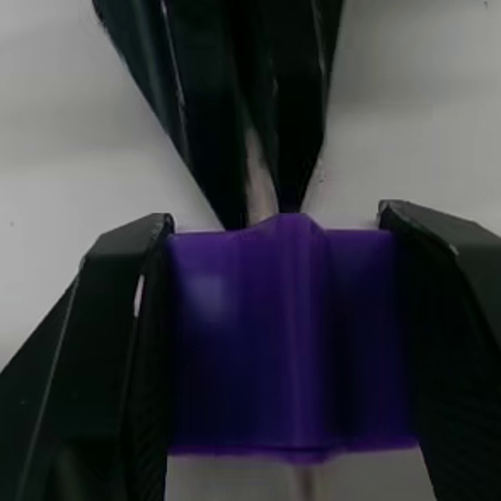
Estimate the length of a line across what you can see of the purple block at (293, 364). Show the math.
Real size ≈ 2.9 cm
Endpoints: (293, 213), (293, 462)
Apparent size = 462 - 213 = 249 px
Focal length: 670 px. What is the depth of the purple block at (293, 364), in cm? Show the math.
Distance from the camera = focal length × real size / apparent size = 670 × 2.9 / 249 = 7.8 cm
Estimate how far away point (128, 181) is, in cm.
10.6
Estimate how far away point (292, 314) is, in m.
0.080
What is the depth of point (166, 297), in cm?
8.1
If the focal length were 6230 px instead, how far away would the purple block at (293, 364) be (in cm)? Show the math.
Distance from the camera = focal length × real size / apparent size = 6230 × 2.9 / 249 = 72.6 cm
